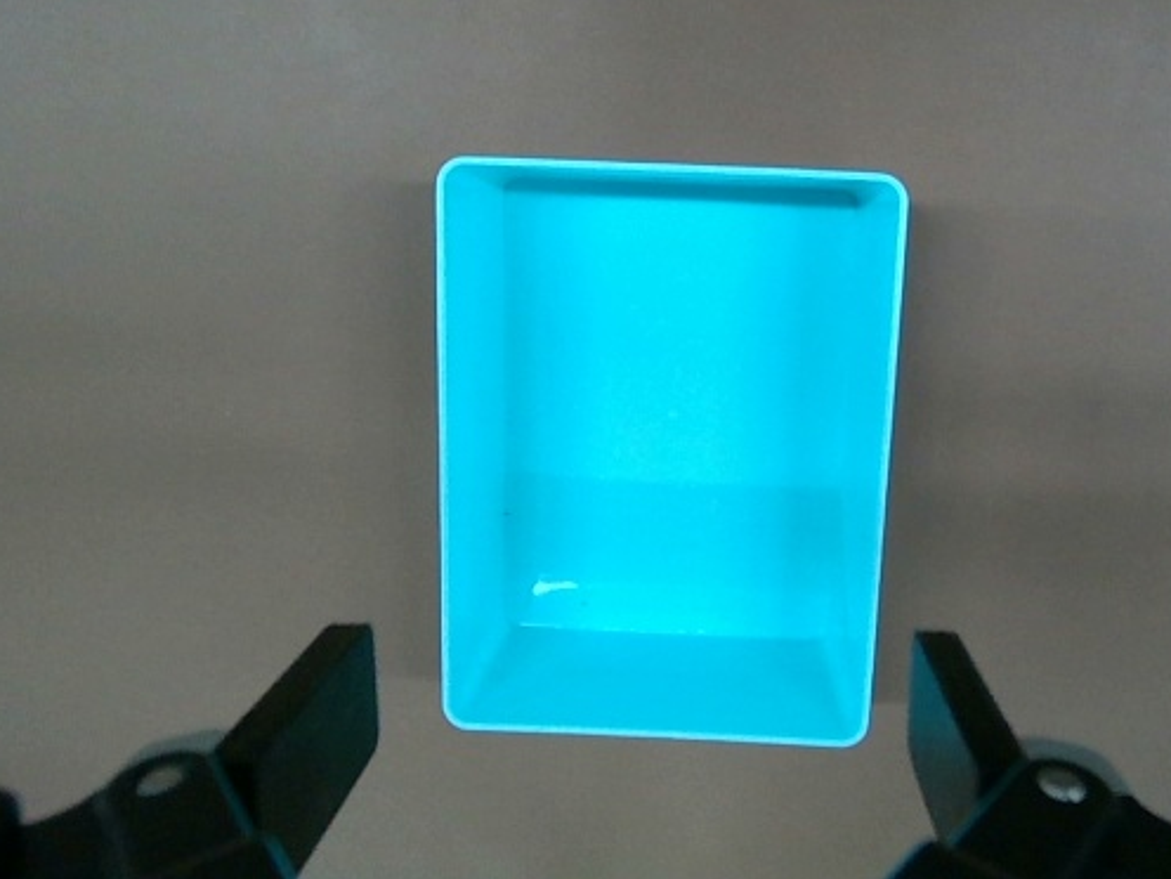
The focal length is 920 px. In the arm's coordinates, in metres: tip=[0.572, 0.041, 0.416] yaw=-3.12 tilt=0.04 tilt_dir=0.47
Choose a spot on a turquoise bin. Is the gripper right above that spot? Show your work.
Turquoise bin: at (671, 336)
Spot straight below the gripper: (710, 329)
Offset right in the picture ≈ -0.024 m
Offset up in the picture ≈ -0.004 m
Picture right, in the arm's axes = (cos(yaw), sin(yaw)) = (cos(-3.12), sin(-3.12)) = (-1.000, -0.022)
Picture up, in the arm's axes = (-sin(yaw), cos(yaw)) = (0.022, -1.000)
Move = offset right · picture right + offset up · picture up = -0.024 · (-1.000, -0.022) + (-0.004) · (0.022, -1.000) = (0.024, 0.005) m
New position = tip + move = (0.572, 0.041) + (0.024, 0.005) = (0.596, 0.046) m
Length of the move = √(0.024² + 0.005²) = 0.025 m
Lined up (within 0.02 m)? 0.025 ≥ 0.02, so no
